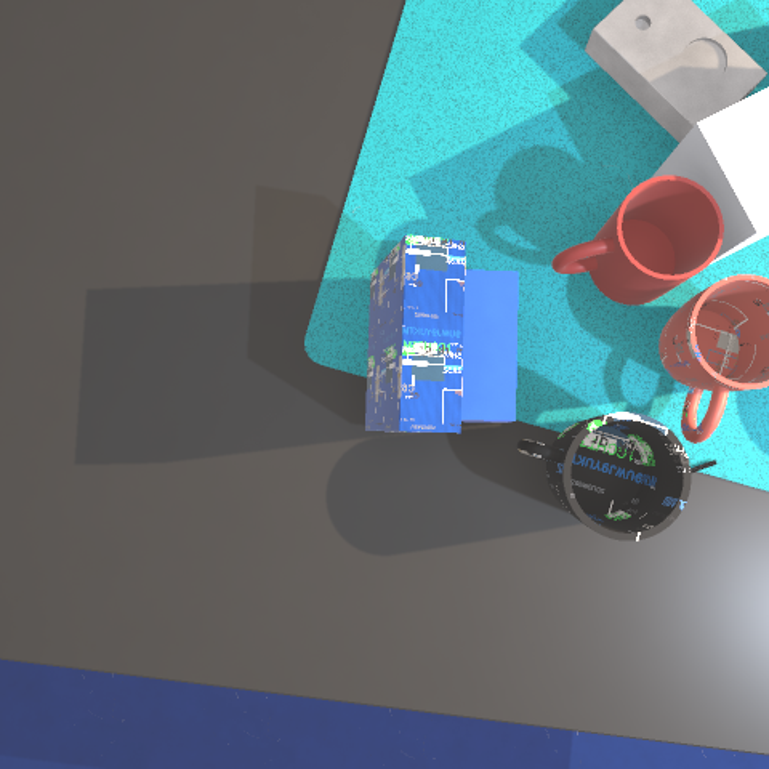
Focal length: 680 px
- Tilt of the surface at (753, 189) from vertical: 90 deg
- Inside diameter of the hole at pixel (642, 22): 1.2 cm
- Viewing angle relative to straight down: 6 deg
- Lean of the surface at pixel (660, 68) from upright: 90 deg
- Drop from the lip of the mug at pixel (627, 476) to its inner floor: 7.8 cm
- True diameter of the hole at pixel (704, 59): 3.4 cm
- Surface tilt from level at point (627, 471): 0 deg
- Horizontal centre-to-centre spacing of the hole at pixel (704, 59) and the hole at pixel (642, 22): 5.4 cm
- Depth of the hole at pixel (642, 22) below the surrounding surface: 0.5 cm
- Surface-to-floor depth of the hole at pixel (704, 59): 0.3 cm
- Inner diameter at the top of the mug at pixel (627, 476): 7.1 cm
